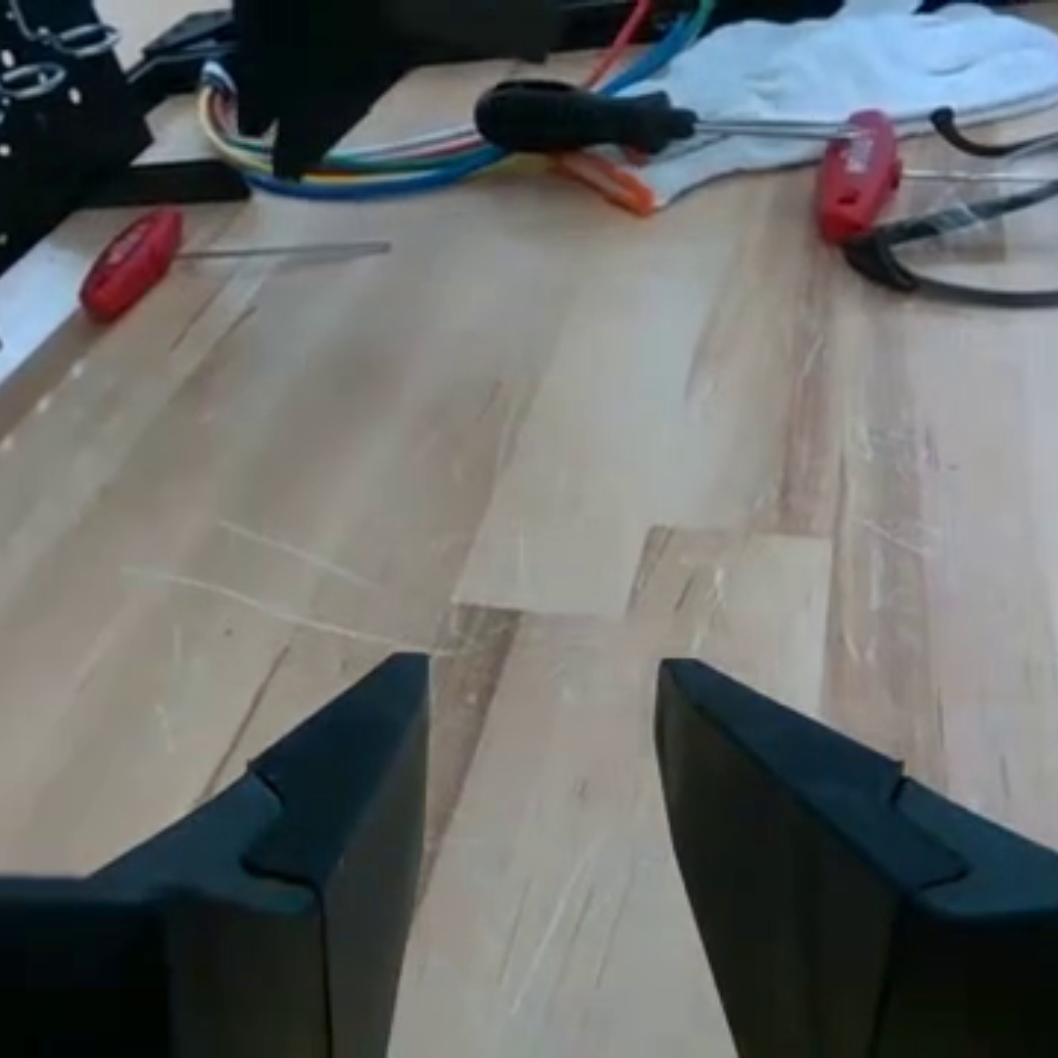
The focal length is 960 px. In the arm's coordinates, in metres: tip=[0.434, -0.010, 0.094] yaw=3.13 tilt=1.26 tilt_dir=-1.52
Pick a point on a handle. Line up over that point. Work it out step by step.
Handle: pixel (539, 116)
Going straight down, the gripper lands at: (616, 1036)
Gap right in the picture ≈ 0.016 m (measured in the arm's xy plane; from this camera angle, the point appears left of the landing spot)
Gap up in the picture ≈ 0.329 m
Picture right, in the arm's axes = (cos(yaw), sin(yaw)) = (cos(3.13), sin(3.13)) = (-1.000, 0.012)
Picture up, in the arm's axes = (-sin(yaw), cos(yaw)) = (-0.012, -1.000)
Move = gap right × picture right + gap up × picture up = 0.016 × (-1.000, 0.012) + 0.329 × (-0.012, -1.000) = (-0.020, -0.329) m
Goal = tip + move = (0.434, -0.010) + (-0.020, -0.329) = (0.414, -0.339) m
Distance to move = √((-0.020)² + (-0.329)²) = 0.330 m
Lined up before the move (within 0.02 m)? 0.330 ≥ 0.02, so no
